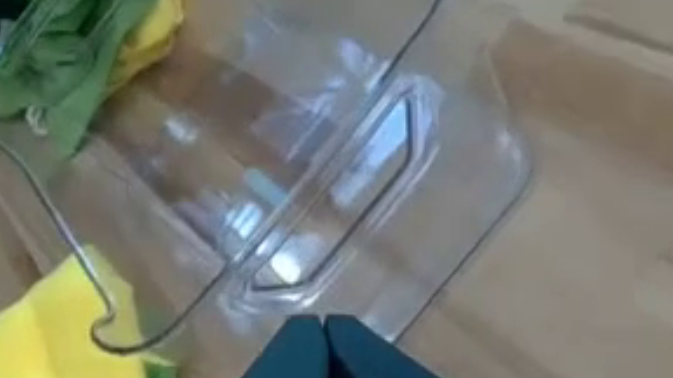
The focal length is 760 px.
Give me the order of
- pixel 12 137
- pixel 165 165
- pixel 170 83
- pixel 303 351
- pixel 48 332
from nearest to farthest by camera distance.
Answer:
pixel 303 351
pixel 48 332
pixel 165 165
pixel 170 83
pixel 12 137

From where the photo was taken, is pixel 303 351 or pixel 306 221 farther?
pixel 306 221

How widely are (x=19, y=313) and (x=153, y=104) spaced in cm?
17.7

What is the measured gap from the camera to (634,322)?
263 millimetres

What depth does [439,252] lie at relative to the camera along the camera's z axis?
0.32 metres

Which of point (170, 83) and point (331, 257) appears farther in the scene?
point (170, 83)

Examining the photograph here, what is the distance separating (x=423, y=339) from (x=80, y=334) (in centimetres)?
16.5

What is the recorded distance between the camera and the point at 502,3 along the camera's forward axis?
366 millimetres

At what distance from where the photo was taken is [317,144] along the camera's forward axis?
387mm

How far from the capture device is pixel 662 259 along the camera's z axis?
0.878ft

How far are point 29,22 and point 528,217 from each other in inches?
14.58

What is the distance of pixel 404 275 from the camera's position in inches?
12.61

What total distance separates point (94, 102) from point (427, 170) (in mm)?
264

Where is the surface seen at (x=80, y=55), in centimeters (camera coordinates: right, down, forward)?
(-17.4, -9.1, 50.4)

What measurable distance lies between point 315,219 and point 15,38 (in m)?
0.28

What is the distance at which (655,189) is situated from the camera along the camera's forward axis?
0.924 ft

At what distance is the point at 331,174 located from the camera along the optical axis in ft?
1.22

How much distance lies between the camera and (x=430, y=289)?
311 millimetres

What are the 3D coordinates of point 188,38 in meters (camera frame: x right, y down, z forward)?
(-0.100, -0.100, 0.506)

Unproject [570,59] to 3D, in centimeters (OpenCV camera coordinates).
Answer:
(9.6, -5.3, 32.8)

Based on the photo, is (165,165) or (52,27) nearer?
(165,165)

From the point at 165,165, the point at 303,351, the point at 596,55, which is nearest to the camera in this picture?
the point at 303,351

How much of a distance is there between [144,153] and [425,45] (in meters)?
0.19
